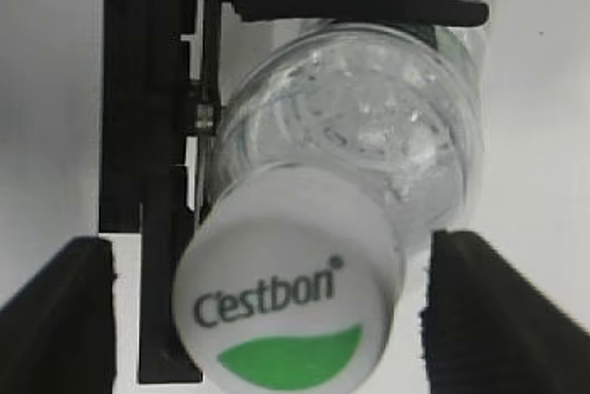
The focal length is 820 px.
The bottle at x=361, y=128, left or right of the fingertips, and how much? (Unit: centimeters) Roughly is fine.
right: 2 centimeters

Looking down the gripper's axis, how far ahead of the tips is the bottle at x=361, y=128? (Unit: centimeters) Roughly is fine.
5 centimeters

